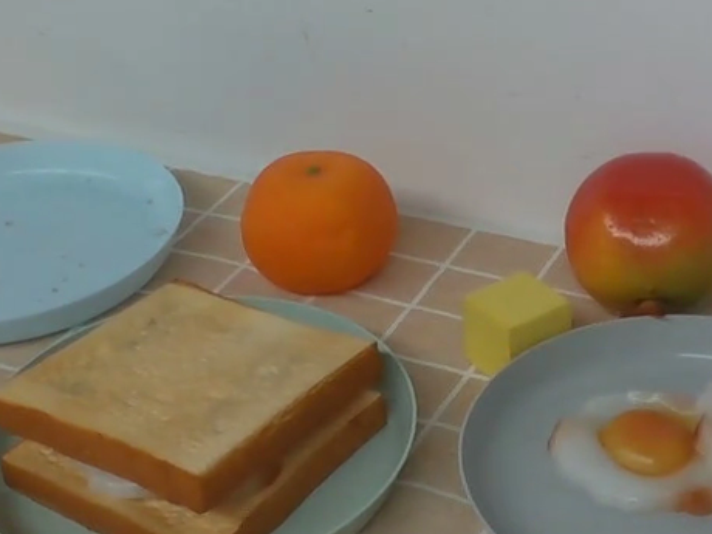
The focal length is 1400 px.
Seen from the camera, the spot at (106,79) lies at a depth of 32 in.
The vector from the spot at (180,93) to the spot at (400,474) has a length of 13 in.
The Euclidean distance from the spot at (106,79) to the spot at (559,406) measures 14 in.
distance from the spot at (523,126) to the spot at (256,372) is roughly 8 in
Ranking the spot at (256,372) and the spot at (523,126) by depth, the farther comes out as the spot at (523,126).
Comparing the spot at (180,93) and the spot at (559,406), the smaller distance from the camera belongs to the spot at (559,406).
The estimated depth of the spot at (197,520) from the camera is 21 in.
